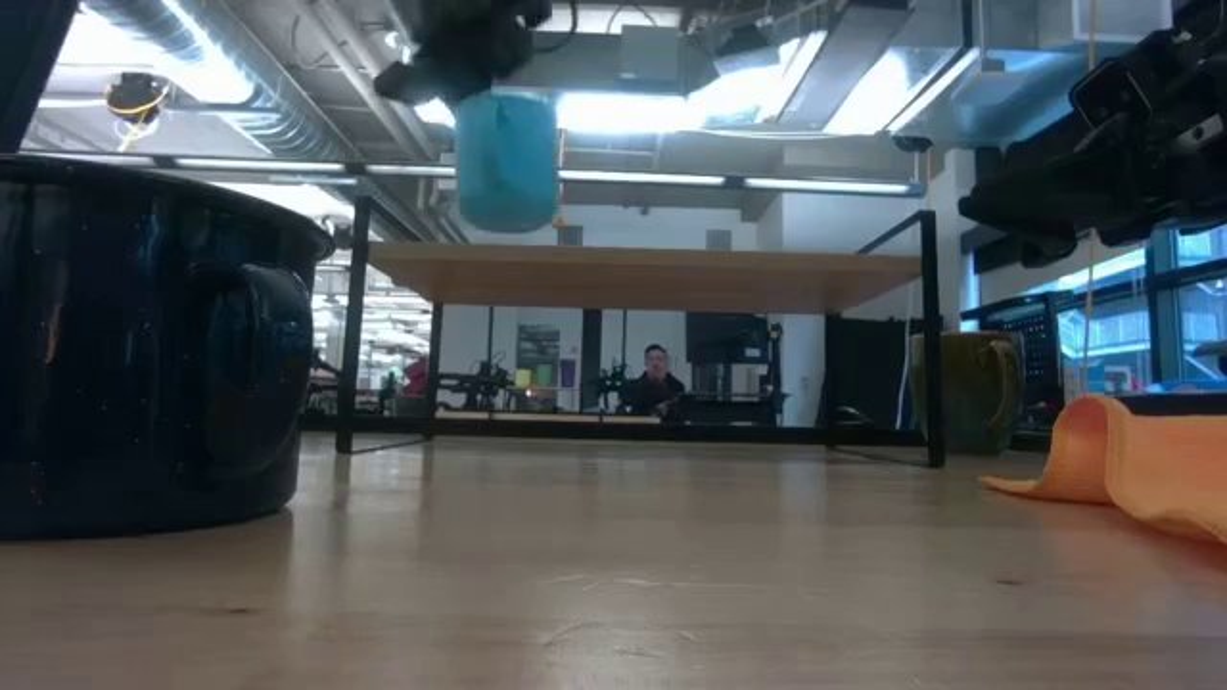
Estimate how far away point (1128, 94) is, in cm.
37.0
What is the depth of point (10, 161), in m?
0.415
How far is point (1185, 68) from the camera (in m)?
0.340
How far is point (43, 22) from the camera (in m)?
0.405
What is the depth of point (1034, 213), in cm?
36.5
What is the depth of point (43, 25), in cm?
40.5
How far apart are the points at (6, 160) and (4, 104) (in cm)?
3.7
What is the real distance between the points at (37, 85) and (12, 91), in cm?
2.8
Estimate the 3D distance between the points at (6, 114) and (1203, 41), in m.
0.707
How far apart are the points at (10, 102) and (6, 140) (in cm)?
2.5
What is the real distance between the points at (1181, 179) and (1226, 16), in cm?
11.7
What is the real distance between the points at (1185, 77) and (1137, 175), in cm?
5.0
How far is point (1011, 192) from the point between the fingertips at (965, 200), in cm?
2.5
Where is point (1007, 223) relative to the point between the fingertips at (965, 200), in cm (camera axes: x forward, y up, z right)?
0.6, -1.3, 3.0
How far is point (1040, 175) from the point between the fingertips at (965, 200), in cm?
3.9
